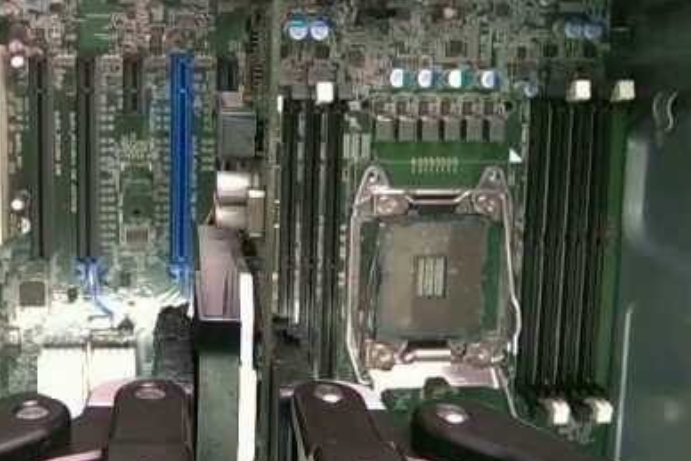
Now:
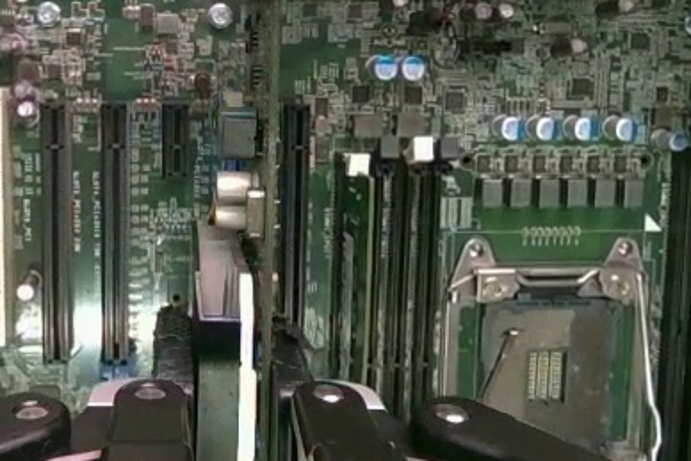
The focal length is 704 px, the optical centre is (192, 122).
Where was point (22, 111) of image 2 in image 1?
[14, 63]
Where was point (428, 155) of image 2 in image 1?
[328, 97]
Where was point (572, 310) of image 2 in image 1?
[450, 224]
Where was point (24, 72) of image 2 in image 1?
[15, 33]
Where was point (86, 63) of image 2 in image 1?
[64, 26]
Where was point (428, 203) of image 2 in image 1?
[333, 137]
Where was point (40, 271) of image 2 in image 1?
[28, 190]
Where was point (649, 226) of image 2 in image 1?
[513, 158]
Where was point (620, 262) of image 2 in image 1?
[489, 186]
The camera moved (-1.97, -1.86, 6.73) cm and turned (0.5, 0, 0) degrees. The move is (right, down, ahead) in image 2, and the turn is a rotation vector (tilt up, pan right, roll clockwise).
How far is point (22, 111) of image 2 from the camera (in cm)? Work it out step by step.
Same point in image 1: (14, 63)
Lens distortion: small
Corrected for the turn = (14, 63) rotated by (-0.5, 0, 0) degrees = (14, 69)
Disparity in y = 69 − 111 = -42 px
Pixels from centre = 69 − 122 = -53 px
Depth = (focal length × move down − pixels from centre × move ahead) / disparity = (704 × (-1.86) − (-53) × 6.73) / (-42) = (-1309.44 − (-356.69)) / (-42) = -952.75 / (-42) = 22.7 cm
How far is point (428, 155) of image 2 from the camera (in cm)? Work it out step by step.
Same point in image 1: (328, 97)
Lens distortion: small
Corrected for the turn = (328, 97) rotated by (-0.5, 0, 0) degrees = (328, 103)
Disparity in x = 328 − 428 = -100 px
Pixels from centre = 328 − 192 = 136 px
Depth = (focal length × move right − pixels from centre × move ahead) / disparity = (704 × (-1.97) − 136 × 6.73) / (-100) = (-1386.88 − 915.28) / (-100) = -2302.16 / (-100) = 23.0 cm
